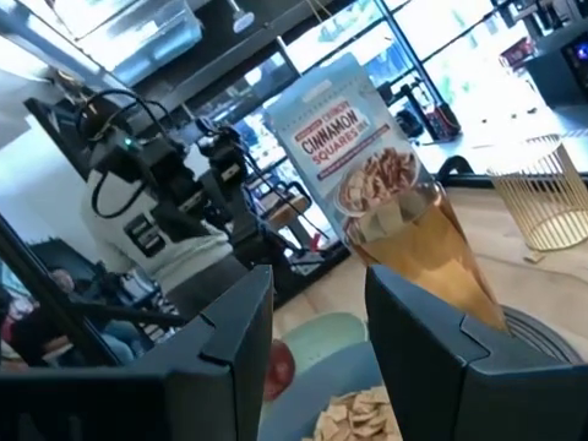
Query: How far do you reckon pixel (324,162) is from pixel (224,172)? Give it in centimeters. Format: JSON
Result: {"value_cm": 22.6}
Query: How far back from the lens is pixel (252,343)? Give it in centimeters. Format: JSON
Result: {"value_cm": 7.3}
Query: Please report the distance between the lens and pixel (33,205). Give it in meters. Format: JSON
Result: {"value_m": 3.639}
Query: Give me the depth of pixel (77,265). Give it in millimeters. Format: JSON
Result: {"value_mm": 3329}
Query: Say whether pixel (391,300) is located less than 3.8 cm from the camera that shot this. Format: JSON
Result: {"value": false}
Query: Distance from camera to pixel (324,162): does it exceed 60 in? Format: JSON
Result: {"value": false}
